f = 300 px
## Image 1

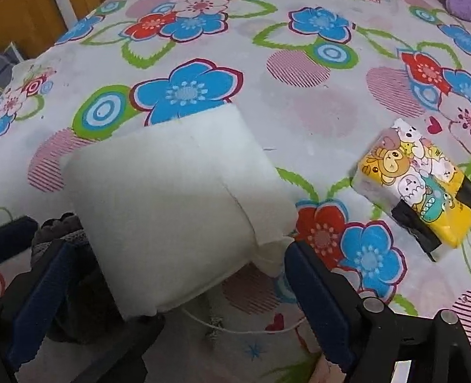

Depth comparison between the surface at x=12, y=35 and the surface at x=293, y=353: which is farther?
The surface at x=12, y=35.

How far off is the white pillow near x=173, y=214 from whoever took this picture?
About 11.1 cm.

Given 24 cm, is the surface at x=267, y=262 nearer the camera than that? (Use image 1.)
Yes.

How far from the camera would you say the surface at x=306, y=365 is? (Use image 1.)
About 11.6 cm.

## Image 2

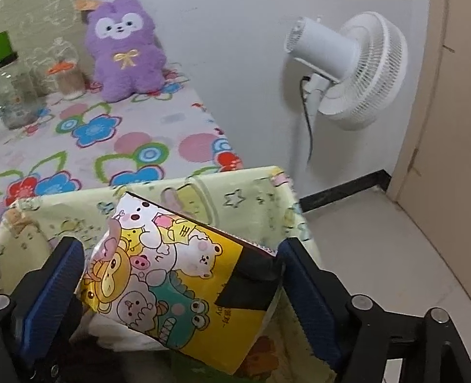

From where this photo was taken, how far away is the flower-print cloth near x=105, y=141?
About 39.8 cm.

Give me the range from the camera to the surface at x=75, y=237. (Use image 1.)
About 11.3 cm.

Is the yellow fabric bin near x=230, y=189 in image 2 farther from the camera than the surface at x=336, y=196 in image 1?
Yes.

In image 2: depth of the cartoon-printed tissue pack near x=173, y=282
About 10.0 cm.

